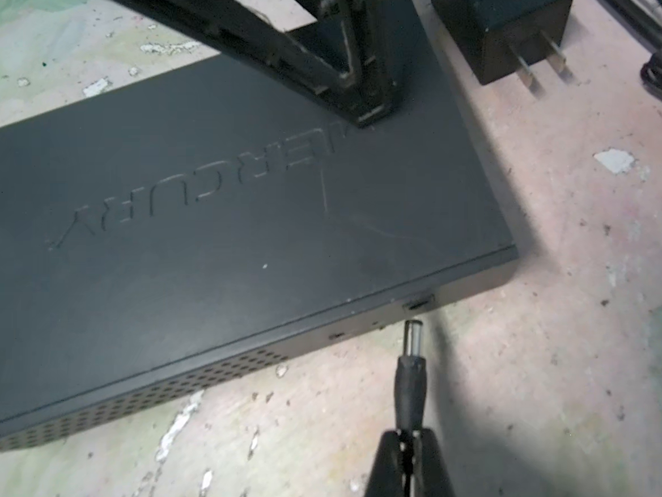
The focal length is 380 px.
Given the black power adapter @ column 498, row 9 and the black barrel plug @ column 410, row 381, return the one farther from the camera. the black power adapter
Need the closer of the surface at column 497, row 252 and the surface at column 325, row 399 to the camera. the surface at column 497, row 252
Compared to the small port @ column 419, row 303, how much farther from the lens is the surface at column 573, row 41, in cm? around 2.6 cm
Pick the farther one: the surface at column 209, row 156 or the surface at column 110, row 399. the surface at column 209, row 156
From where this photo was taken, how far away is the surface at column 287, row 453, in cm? around 12.0 cm
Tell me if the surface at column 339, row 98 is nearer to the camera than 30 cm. yes
